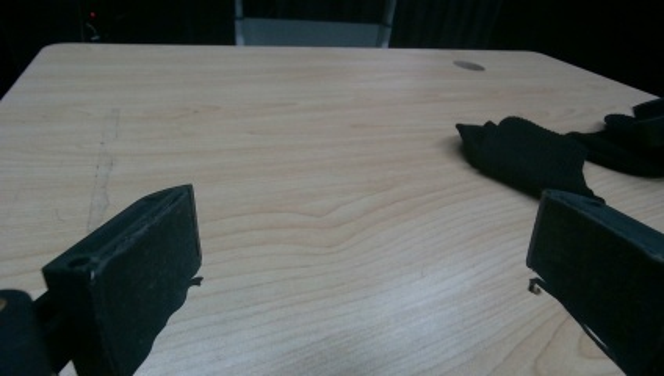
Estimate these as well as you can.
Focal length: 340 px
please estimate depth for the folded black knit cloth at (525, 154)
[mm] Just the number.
261
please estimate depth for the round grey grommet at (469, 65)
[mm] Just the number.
543
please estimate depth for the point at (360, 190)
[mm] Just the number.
233
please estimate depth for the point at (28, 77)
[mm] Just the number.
316
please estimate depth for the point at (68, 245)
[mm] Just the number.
166
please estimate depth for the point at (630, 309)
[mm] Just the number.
64
